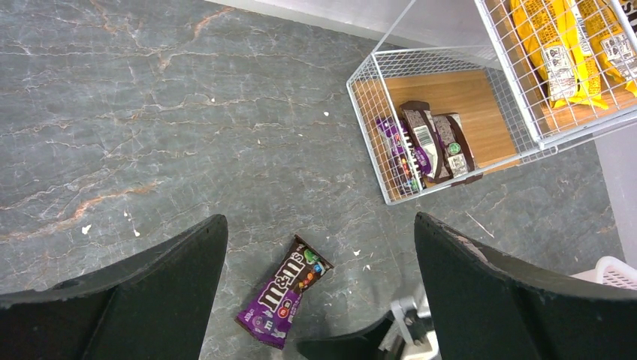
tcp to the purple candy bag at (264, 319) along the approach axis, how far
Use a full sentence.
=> The forward offset of the purple candy bag at (264, 319) from the gripper's fingertips along the gripper's pointing direction is 2.8 centimeters.
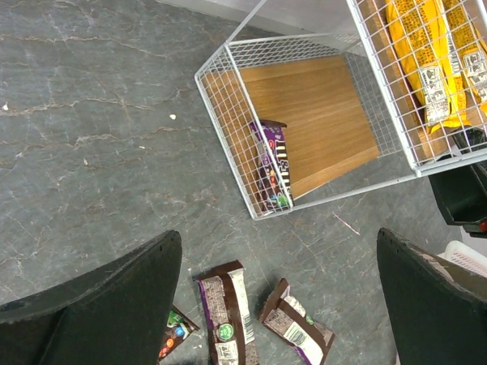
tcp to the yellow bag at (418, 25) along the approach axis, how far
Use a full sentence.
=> The forward offset of the yellow bag at (418, 25) from the gripper's fingertips along the gripper's pointing direction is 17.4 centimeters.
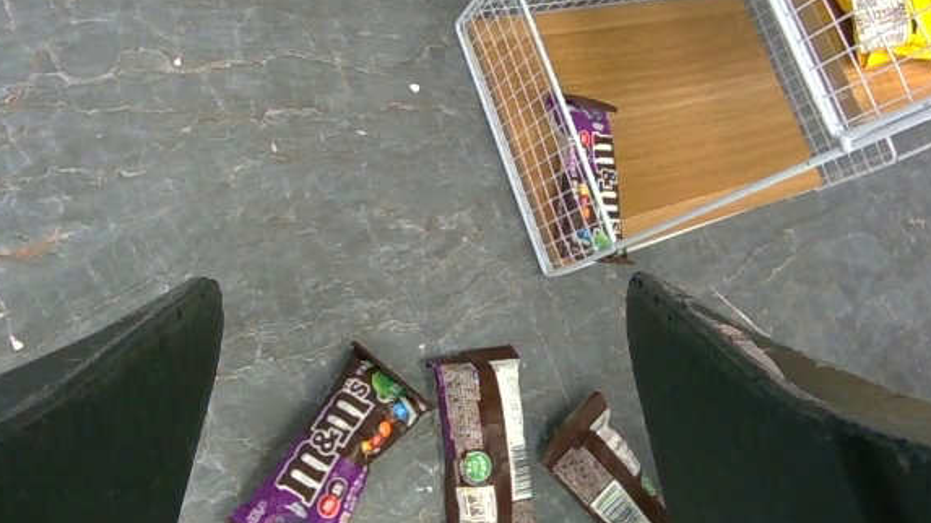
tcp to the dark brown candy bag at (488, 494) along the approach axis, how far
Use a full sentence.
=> The forward offset of the dark brown candy bag at (488, 494) from the gripper's fingertips along the gripper's pointing direction is 4.8 centimeters.
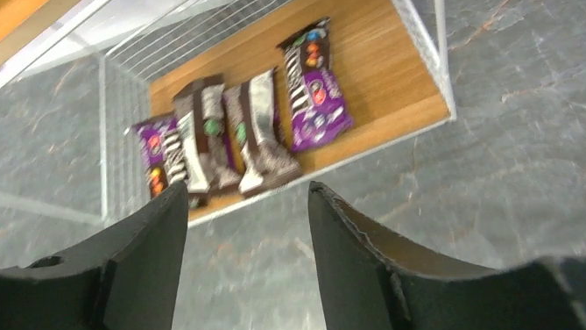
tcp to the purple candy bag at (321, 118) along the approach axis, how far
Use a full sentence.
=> The forward offset of the purple candy bag at (321, 118) from the gripper's fingertips along the gripper's pointing direction is 13.4 centimeters.
